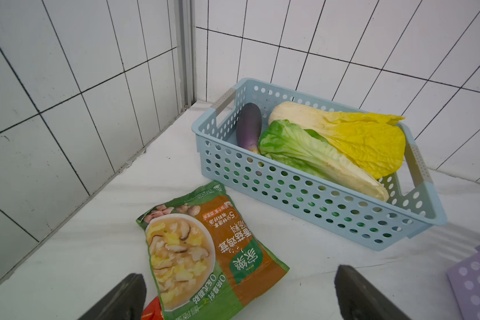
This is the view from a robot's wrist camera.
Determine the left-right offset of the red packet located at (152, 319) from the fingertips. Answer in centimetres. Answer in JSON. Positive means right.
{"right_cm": -6.5}
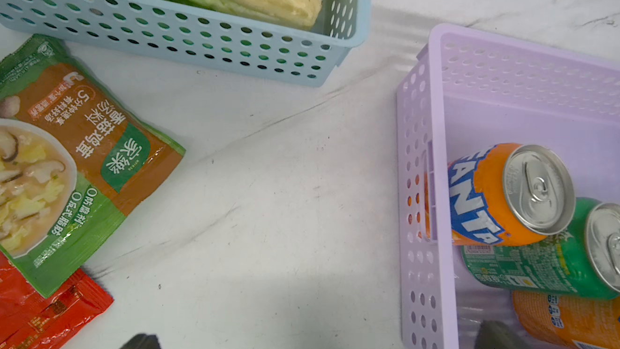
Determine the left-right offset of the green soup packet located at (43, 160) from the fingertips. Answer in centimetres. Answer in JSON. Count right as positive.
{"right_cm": -17.9}
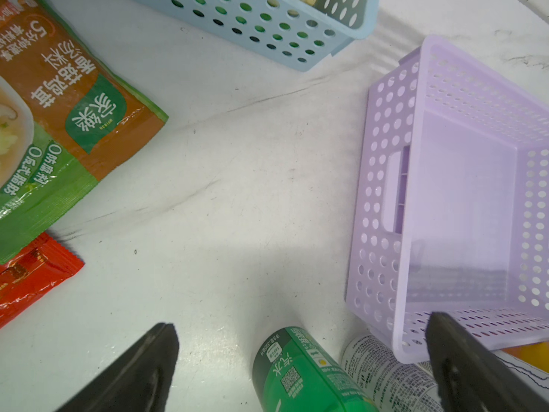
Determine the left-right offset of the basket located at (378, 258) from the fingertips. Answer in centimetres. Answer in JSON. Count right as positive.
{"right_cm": 8.1}
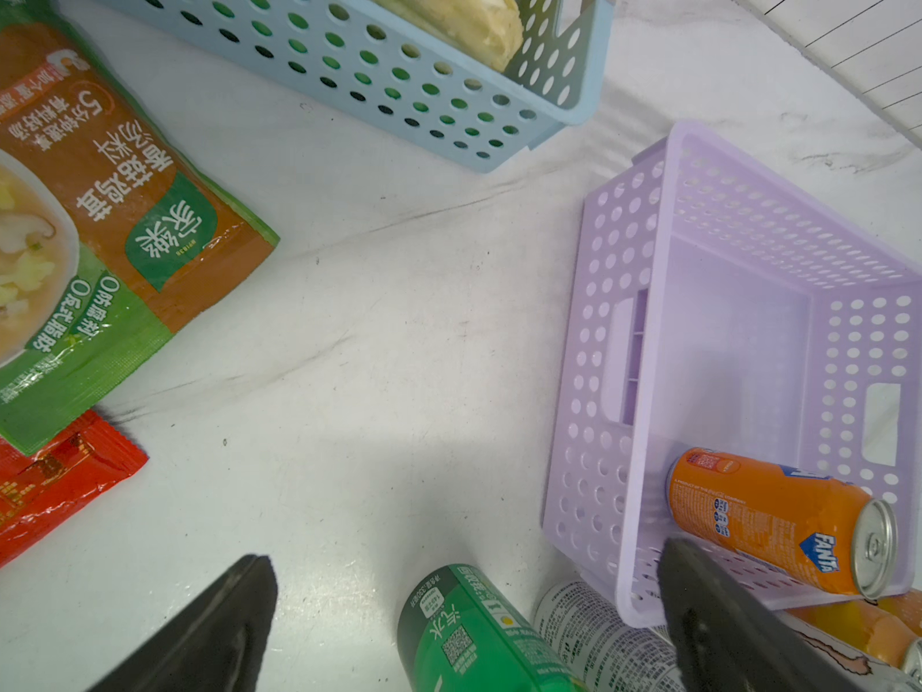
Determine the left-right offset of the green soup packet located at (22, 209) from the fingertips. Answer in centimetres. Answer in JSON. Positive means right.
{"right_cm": -16.3}
